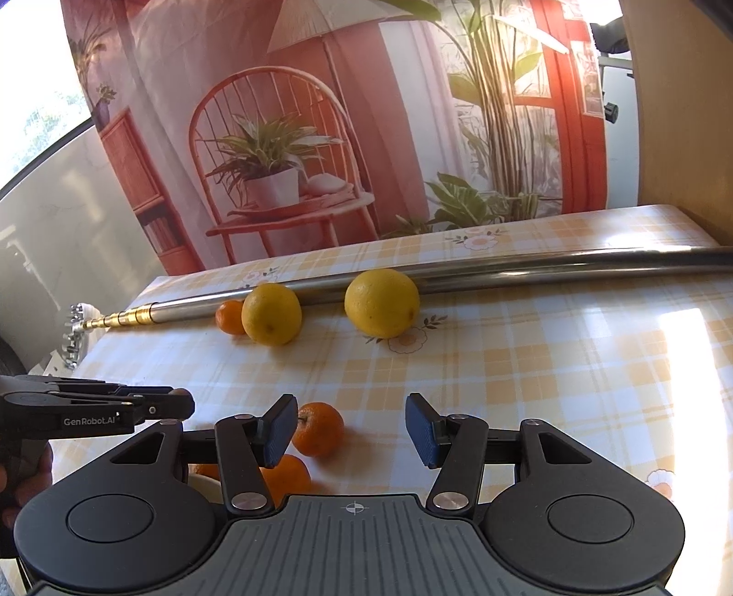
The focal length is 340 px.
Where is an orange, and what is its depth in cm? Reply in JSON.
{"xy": [319, 433], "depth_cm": 19.6}
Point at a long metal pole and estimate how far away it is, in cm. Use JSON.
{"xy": [545, 267], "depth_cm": 25.4}
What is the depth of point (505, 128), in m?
0.505
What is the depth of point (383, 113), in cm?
55.9
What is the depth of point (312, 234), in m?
0.779
